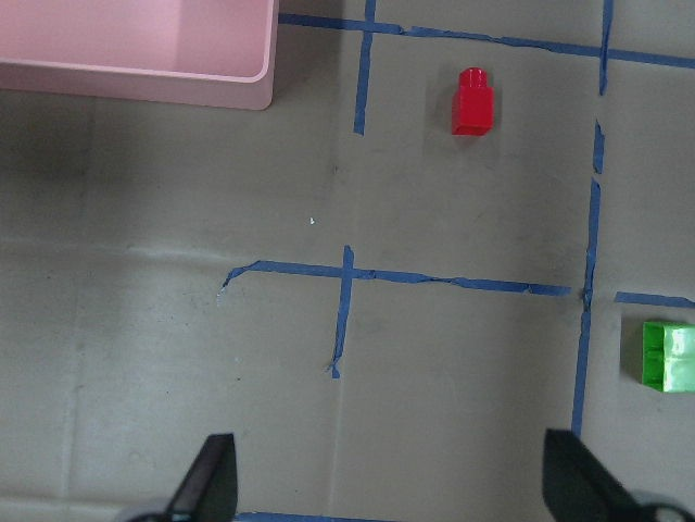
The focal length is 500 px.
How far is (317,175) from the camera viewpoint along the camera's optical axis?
0.485 metres

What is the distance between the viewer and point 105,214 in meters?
0.476

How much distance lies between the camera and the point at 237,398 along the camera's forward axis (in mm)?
482

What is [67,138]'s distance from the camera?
474mm

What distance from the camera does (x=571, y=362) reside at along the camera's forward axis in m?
0.496

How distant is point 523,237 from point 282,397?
28.2 cm

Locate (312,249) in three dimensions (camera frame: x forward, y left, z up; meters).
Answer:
(0.485, 0.041, 0.008)

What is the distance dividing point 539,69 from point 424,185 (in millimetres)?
163

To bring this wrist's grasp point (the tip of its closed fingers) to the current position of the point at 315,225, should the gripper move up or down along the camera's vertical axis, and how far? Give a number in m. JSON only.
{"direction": "up", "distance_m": 0.091}

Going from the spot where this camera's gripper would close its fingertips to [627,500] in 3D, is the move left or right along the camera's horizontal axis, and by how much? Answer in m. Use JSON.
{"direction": "right", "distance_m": 0.050}

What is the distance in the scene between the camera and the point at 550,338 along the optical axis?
495 mm

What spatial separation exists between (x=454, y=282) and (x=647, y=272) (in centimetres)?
19.5

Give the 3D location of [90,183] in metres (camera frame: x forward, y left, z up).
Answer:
(0.475, 0.250, 0.070)

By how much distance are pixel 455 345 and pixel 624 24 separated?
1.185 feet

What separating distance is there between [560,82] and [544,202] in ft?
0.396

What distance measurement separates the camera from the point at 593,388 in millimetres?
496

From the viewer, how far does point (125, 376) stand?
477 mm

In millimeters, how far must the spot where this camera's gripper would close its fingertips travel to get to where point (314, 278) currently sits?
331

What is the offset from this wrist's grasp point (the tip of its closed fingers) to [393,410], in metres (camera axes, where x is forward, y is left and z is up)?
(0.329, -0.028, -0.089)

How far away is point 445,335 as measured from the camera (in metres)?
0.491

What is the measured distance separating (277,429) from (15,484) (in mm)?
253

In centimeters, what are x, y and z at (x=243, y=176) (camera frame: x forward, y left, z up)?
(48.2, 10.6, 7.8)
